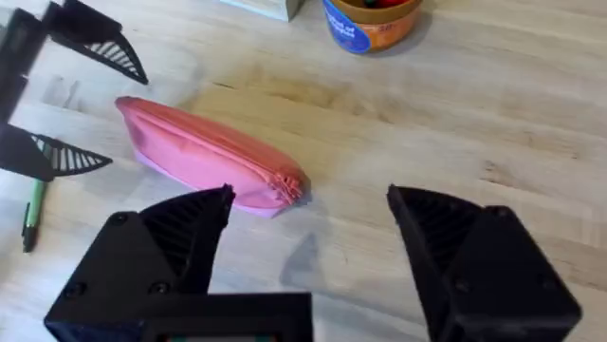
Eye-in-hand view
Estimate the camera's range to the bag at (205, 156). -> approximately 358 mm
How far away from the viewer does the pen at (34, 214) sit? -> approximately 442 mm
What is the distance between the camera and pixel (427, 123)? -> approximately 450 mm
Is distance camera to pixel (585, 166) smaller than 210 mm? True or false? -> false
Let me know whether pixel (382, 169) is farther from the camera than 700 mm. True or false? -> false
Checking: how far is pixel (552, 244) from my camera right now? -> approximately 395 mm
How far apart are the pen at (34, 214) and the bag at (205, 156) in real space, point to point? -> approximately 267 mm
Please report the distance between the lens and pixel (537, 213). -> approximately 407 mm
